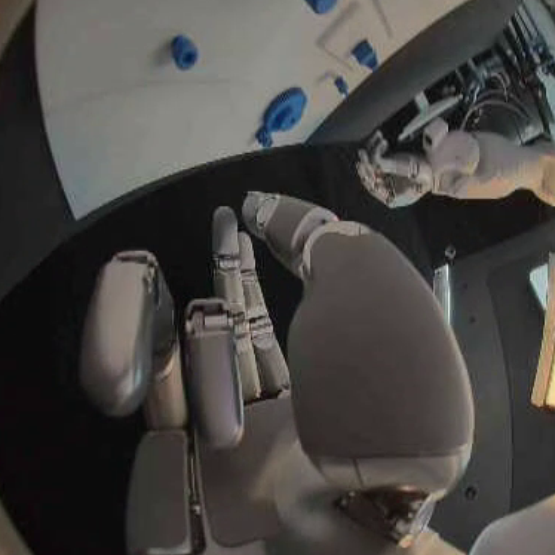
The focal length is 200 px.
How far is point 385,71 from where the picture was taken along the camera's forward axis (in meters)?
0.249

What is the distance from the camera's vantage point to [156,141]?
14.0 cm

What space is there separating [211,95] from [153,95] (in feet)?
0.171

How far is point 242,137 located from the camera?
0.230 meters

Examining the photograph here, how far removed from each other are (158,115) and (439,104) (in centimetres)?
169.7

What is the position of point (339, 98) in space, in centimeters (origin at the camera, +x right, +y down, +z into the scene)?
(9.7, -23.9, 27.3)

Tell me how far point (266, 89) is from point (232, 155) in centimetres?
9.8

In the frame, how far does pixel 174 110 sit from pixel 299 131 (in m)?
0.243

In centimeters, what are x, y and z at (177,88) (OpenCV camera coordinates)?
(-7.4, -10.7, 11.0)

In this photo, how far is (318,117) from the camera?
30.6 centimetres

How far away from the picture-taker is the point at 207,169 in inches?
9.55

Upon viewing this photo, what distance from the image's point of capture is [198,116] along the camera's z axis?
15.0 cm

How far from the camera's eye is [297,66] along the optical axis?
160 mm

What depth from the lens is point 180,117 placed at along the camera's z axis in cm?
13.7

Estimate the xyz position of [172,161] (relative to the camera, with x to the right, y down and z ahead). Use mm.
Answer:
(-109, -95, 180)

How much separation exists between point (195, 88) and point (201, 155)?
0.297 feet

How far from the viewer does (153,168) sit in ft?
0.543
